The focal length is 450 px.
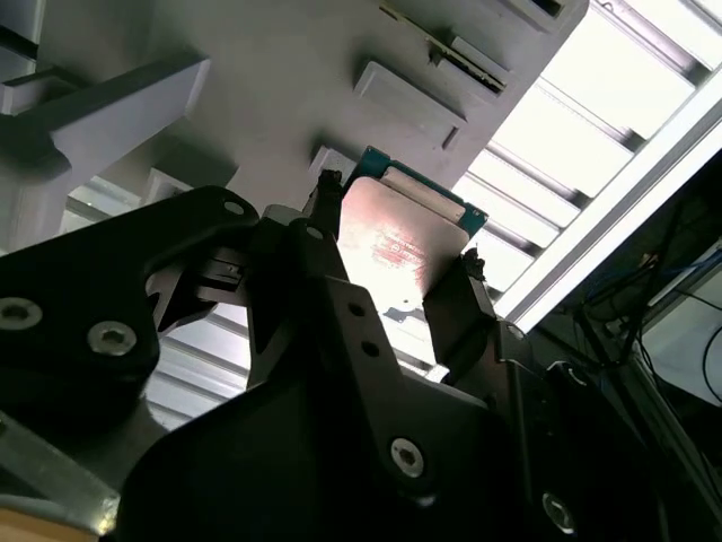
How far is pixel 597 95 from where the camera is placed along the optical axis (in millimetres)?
227

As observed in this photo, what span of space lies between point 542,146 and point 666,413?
3.527ft

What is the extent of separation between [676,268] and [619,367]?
10.50 inches

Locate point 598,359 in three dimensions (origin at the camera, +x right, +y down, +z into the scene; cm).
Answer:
(57.0, 21.6, 105.9)

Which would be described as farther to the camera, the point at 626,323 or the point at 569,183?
the point at 626,323

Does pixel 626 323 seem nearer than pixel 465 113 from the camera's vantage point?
No

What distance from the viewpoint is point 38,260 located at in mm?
70

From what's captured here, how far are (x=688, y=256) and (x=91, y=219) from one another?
1.256m

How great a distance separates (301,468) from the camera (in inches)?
2.48

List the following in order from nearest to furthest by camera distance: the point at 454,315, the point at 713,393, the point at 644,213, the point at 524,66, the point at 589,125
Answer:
the point at 454,315 → the point at 524,66 → the point at 589,125 → the point at 644,213 → the point at 713,393

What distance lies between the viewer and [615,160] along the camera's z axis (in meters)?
0.245

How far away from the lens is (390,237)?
0.483 ft

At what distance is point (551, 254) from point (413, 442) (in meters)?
0.246

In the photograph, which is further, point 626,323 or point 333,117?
point 626,323

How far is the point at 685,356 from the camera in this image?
49.09 inches

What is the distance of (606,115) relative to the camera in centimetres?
23.3

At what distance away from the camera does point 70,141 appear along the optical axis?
0.424 feet

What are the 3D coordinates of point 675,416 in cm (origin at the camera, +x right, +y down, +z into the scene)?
(73.8, 34.4, 103.3)

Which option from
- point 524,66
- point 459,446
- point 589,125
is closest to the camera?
point 459,446

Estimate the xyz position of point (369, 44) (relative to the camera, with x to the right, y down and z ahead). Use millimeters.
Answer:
(5, -107, 213)

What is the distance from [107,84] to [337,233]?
0.343 ft

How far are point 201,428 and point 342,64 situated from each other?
19.9cm

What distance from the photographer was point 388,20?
20.7 centimetres
